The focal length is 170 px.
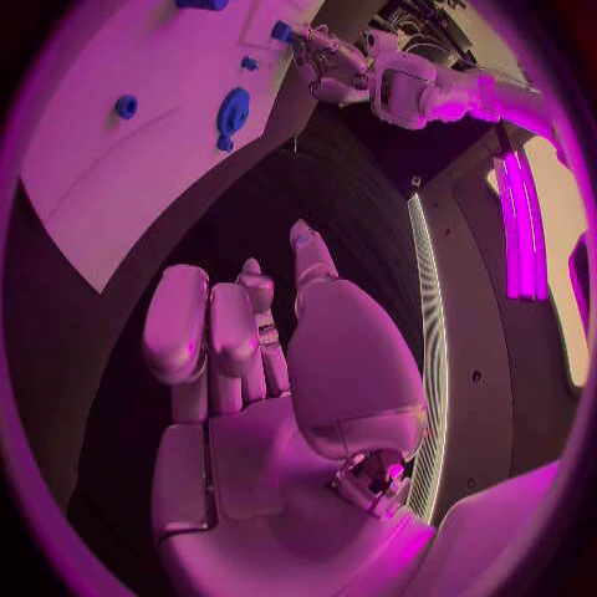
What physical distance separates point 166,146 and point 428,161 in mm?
3060

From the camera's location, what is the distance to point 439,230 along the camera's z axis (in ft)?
5.15

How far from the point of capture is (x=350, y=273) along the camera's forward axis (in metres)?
1.02

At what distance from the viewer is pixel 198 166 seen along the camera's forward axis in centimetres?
18.5

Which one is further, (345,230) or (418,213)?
(418,213)

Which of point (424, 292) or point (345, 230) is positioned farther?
point (424, 292)

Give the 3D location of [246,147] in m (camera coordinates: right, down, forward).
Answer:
(-0.101, -0.250, 0.288)

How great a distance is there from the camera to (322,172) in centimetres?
120.5

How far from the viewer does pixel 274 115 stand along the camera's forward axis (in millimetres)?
289

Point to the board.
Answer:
(112, 187)

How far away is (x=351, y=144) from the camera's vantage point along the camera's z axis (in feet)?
5.76

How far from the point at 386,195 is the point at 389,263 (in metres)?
0.96

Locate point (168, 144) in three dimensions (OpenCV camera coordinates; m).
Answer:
(-0.129, -0.125, 0.114)

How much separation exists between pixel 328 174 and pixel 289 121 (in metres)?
0.99

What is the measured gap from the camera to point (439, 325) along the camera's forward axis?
4.221 feet

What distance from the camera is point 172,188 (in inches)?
6.33

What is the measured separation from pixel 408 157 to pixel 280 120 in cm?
269.1

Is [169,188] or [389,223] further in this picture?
[389,223]
